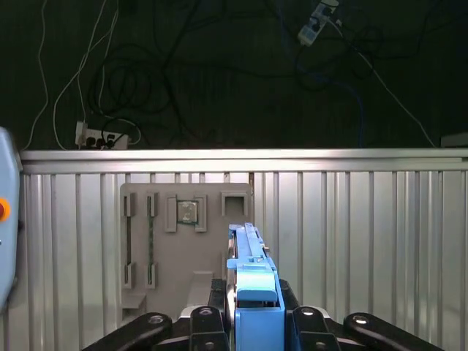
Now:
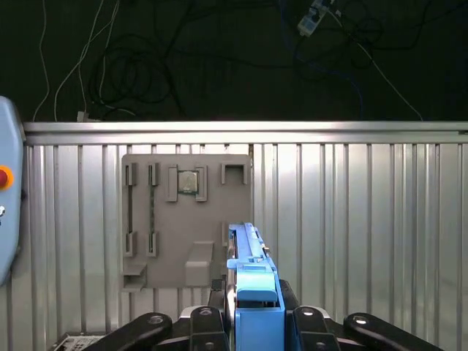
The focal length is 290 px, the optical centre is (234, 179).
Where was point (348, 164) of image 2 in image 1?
[350, 192]
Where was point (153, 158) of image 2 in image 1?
[152, 187]
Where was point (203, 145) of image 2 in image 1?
[203, 174]
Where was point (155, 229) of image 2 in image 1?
[154, 260]
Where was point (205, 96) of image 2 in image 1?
[204, 106]
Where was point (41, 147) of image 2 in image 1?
[38, 176]
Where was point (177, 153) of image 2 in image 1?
[176, 182]
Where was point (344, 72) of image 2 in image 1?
[344, 82]
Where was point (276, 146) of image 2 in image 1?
[276, 174]
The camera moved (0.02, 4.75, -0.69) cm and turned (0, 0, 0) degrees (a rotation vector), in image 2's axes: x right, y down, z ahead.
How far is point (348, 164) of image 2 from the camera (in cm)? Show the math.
In image 1: (350, 192)
Lens distortion: small
Corrected for the turn = (350, 192) rotated by (0, 0, 0) degrees = (350, 192)
Parallax in y = 192 - 164 = 28 px
Pixels from centre = 192 - 179 = 13 px
Depth = (focal length · move down - pixels from centre · move ahead) / parallax = (290 · 4.75 - 13 · (-0.69)) / 28 = (1377.5 - (-8.97)) / 28 = 1386.47 / 28 = 49.5 cm
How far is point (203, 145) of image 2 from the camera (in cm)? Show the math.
In image 1: (203, 174)
Lens distortion: small
Corrected for the turn = (203, 174) rotated by (0, 0, 0) degrees = (203, 174)
Parallax in y = 174 - 145 = 29 px
Pixels from centre = 174 - 179 = -5 px
Depth = (focal length · move down - pixels from centre · move ahead) / parallax = (290 · 4.75 - (-5) · (-0.69)) / 29 = (1377.5 - 3.45) / 29 = 1374.05 / 29 = 47.4 cm
